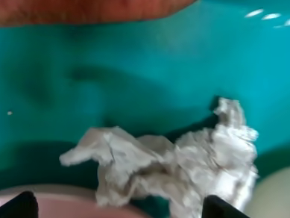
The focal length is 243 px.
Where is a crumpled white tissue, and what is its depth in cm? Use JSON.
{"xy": [180, 163], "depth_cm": 11.2}
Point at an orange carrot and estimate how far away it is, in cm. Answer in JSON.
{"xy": [31, 2], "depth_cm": 8.7}
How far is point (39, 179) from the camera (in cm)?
14.0
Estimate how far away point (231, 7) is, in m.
0.108
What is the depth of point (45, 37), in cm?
11.1
